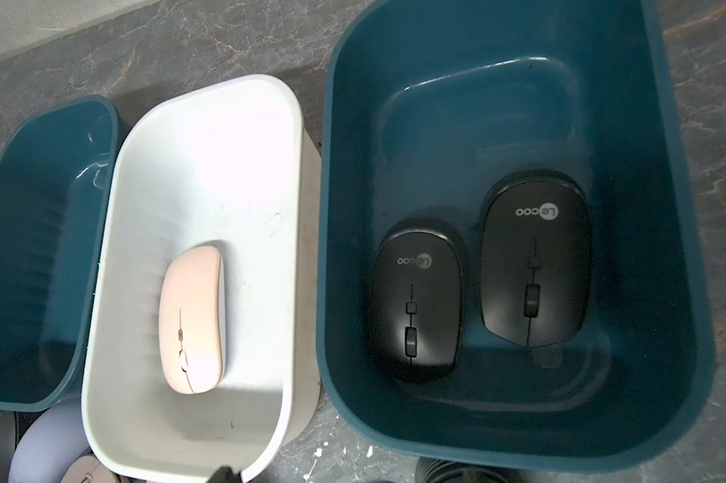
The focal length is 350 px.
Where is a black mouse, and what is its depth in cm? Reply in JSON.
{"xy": [534, 269], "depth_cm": 18.7}
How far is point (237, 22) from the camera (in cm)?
34.6
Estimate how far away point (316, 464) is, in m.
0.240
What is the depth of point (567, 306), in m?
0.181
